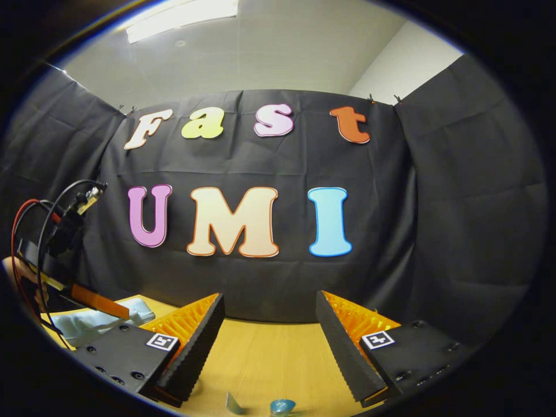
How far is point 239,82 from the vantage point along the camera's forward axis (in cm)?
193.7

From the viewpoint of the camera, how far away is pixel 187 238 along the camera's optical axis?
71.6 centimetres

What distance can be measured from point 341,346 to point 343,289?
739 millimetres

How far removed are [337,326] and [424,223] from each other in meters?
0.928

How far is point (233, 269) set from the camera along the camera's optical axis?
70.9cm

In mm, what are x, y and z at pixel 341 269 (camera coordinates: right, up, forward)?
(270, -291, 715)

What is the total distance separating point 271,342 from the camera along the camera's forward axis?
51.5 cm

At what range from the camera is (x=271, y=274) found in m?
0.711

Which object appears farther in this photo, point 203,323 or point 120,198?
point 120,198

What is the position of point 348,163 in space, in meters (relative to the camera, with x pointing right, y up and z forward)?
(0.341, 0.245, 0.825)

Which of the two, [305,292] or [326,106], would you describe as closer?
[305,292]

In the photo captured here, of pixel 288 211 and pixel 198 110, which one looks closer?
pixel 288 211

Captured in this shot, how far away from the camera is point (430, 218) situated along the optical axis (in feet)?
2.226

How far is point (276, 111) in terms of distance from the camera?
898 millimetres

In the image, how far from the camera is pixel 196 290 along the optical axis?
26.74 inches

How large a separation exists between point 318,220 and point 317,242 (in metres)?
0.102

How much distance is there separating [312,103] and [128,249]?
1.339 metres

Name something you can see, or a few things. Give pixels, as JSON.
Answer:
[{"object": "table", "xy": [260, 359]}, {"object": "suitcase", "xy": [92, 325]}]
